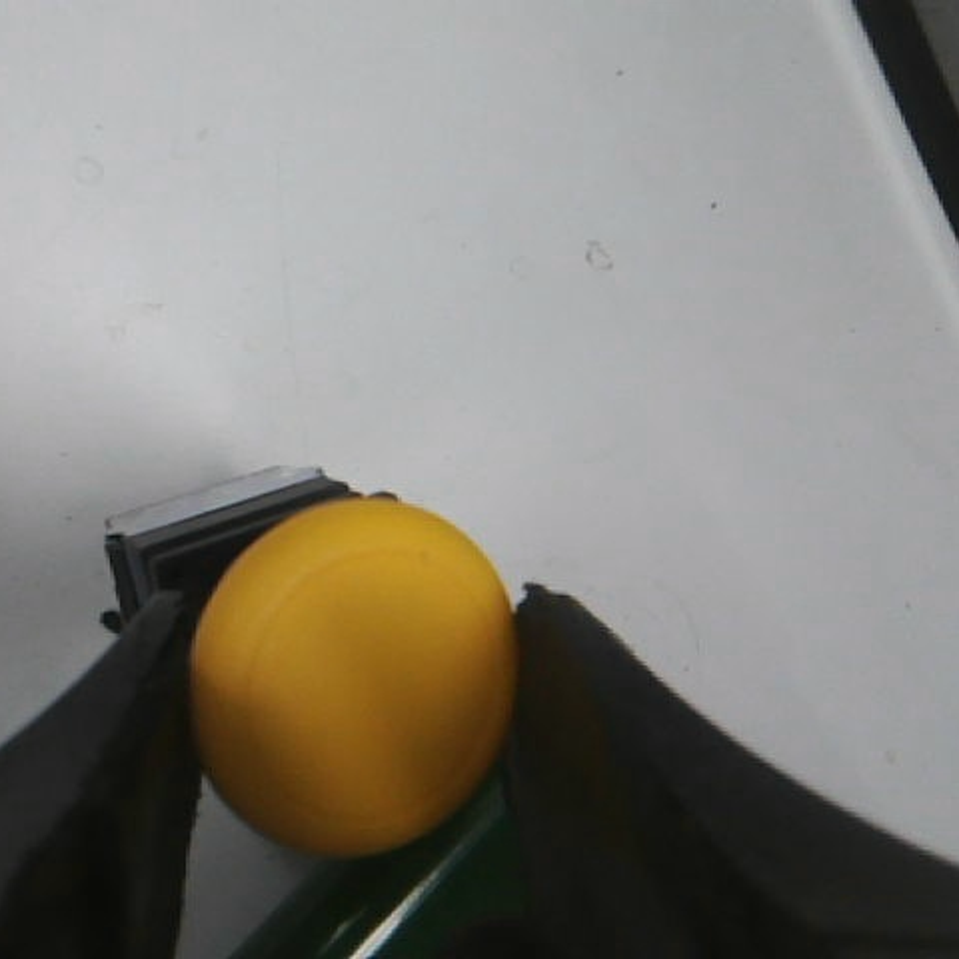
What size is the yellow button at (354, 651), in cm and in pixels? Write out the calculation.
Actual span: about 3.9 cm
Edges: (354, 500), (354, 854)
Span in pixels = 854 - 500 = 354 px
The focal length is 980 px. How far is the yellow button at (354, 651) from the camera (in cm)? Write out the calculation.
Depth = focal length * actual span / span in pixels = 980 * 3.9 / 354 = 10.8 cm
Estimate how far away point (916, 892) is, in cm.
6.4
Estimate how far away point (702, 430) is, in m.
0.270
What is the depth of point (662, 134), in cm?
26.1
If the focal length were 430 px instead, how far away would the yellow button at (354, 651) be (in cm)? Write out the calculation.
Depth = focal length * actual span / span in pixels = 430 * 3.9 / 354 = 4.7 cm
